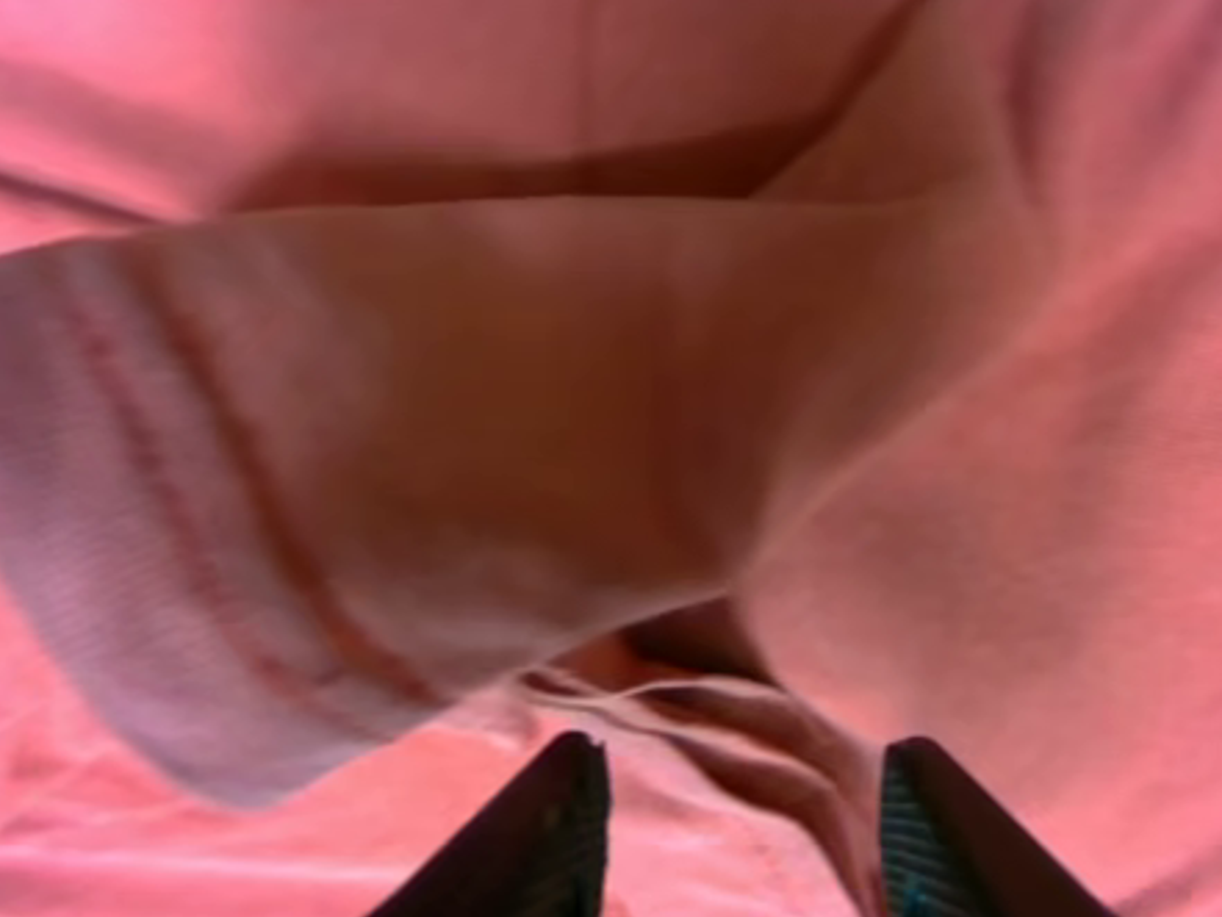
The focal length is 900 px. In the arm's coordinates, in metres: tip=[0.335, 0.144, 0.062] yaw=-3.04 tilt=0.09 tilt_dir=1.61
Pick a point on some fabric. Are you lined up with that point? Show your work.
Fabric: pixel (763, 364)
Where the gripper would land: (744, 461)
Error right in the image ≈ 0.002 m
Error up in the image ≈ 0.023 m
Image right, in the arm's axes = (cos(yaw), sin(yaw)) = (cos(-3.04), sin(-3.04)) = (-0.995, -0.101)
Image up, in the arm's axes = (-sin(yaw), cos(yaw)) = (0.101, -0.995)
Move = error right × image right + error up × image up = 0.002 × (-0.995, -0.101) + 0.023 × (0.101, -0.995) = (0.000, -0.023) m
New position = tip + move = (0.335, 0.144) + (0.000, -0.023) = (0.335, 0.121) m
Distance to move = √(0.000² + (-0.023)²) = 0.023 m
Lined up (within 0.02 m)? 0.023 ≥ 0.02, so no
